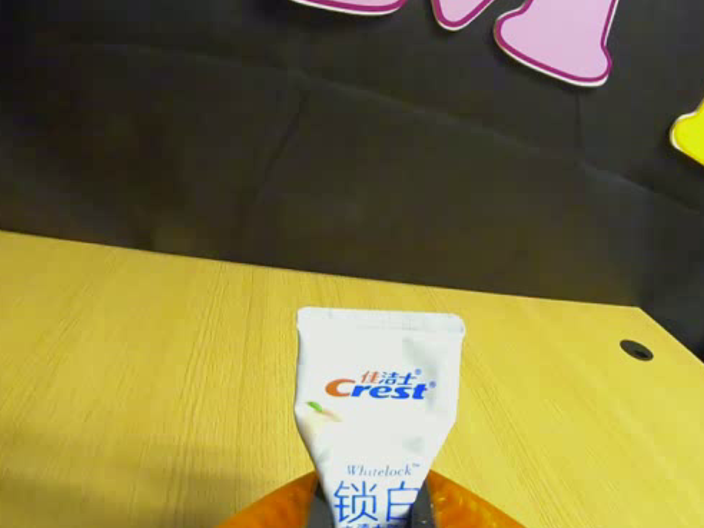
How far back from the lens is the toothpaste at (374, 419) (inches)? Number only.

4.7

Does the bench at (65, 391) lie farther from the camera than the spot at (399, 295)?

No

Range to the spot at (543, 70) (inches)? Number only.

15.2

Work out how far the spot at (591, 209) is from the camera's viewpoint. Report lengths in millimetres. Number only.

500

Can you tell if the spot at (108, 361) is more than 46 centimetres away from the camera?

No

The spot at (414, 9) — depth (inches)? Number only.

13.4

